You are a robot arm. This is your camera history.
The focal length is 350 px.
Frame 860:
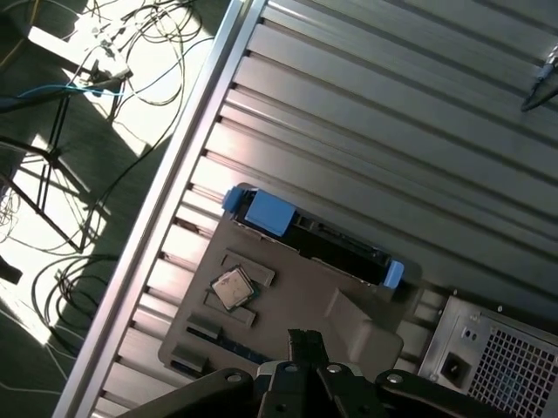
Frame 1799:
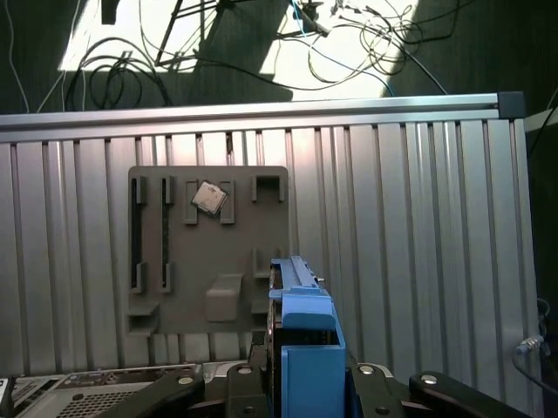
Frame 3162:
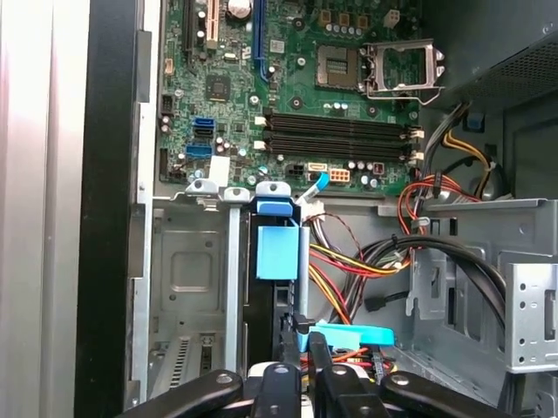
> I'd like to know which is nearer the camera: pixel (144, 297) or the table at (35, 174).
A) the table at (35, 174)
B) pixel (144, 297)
B
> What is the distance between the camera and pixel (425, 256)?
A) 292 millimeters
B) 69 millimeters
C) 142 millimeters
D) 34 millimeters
A
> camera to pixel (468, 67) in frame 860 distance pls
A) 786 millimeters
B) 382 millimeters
B
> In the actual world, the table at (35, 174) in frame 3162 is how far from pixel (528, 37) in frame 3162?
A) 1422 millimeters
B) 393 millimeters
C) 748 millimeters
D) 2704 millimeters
B
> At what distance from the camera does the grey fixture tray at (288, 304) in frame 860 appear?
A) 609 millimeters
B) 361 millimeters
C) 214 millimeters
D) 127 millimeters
B
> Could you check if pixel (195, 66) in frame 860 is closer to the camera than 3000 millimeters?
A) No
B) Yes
B
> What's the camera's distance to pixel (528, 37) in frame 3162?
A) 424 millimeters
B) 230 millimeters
B
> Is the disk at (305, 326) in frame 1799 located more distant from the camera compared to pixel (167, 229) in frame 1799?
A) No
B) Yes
A
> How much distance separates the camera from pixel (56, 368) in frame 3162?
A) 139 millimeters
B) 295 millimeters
B
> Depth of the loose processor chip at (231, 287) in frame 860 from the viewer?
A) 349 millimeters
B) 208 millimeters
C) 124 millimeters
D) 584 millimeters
A
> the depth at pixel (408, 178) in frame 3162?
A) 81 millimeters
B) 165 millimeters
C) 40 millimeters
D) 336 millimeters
D
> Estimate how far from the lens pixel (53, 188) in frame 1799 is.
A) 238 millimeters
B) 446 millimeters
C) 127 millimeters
B
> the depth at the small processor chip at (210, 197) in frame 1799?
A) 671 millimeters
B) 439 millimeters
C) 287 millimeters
B
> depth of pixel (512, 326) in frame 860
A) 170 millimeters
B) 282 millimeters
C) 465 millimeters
B
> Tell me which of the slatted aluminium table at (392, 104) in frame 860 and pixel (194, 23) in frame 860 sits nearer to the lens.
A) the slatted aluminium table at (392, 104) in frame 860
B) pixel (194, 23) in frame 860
A
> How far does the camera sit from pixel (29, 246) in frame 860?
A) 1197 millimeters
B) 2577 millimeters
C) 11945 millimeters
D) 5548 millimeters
A
